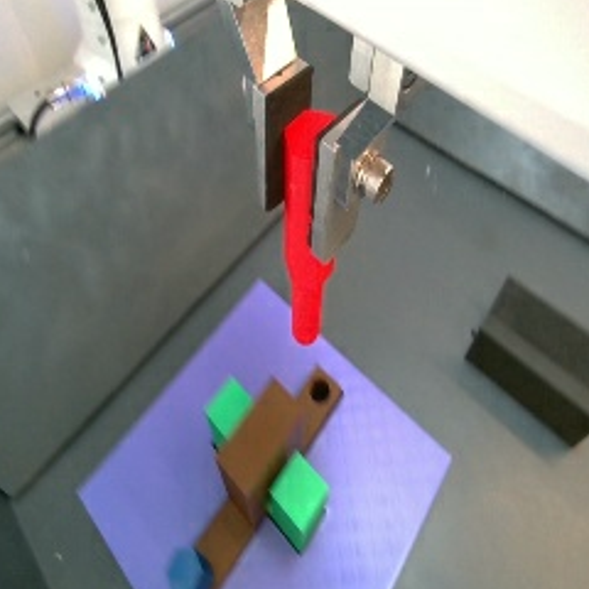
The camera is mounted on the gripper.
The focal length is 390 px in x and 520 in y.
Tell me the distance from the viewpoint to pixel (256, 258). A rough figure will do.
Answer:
51 cm.
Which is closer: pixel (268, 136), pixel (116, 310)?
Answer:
Pixel (268, 136).
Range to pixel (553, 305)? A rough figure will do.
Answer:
43 cm.
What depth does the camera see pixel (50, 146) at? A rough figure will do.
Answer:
38 cm.
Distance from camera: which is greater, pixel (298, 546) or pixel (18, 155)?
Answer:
Pixel (18, 155).
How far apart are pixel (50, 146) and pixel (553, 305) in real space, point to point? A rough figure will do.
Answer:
55 cm.
